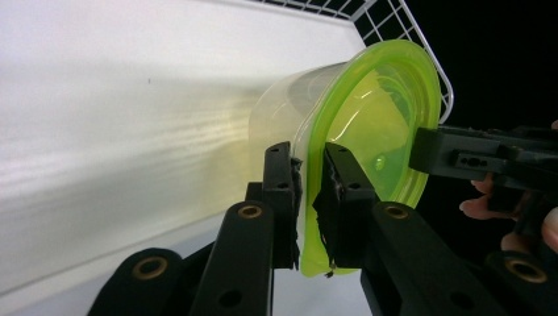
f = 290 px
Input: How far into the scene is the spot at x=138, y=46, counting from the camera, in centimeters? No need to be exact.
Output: 19cm
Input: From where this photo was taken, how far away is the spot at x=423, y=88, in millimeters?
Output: 149mm
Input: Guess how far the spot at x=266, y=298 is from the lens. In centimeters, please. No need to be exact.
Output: 5cm
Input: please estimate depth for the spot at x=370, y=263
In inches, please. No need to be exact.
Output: 3in
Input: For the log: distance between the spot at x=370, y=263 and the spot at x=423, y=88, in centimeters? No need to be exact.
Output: 11cm
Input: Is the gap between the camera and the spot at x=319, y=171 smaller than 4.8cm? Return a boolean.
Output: false
